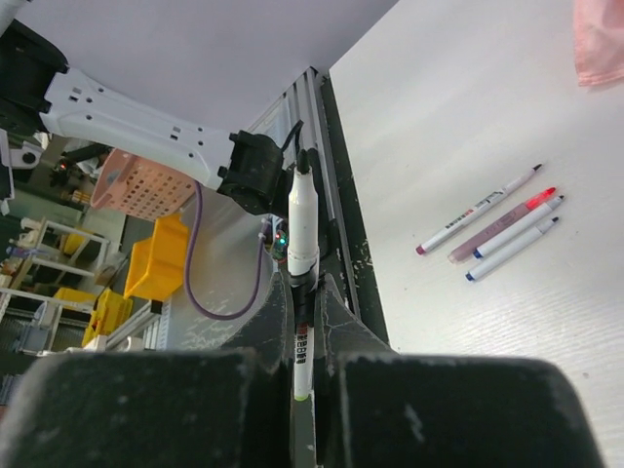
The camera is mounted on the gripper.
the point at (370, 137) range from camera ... 517 millimetres.
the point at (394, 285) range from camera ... 405 millimetres.
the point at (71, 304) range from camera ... 3474 millimetres.
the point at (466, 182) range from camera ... 383 millimetres.
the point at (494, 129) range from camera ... 379 millimetres.
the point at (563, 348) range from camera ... 275 millimetres.
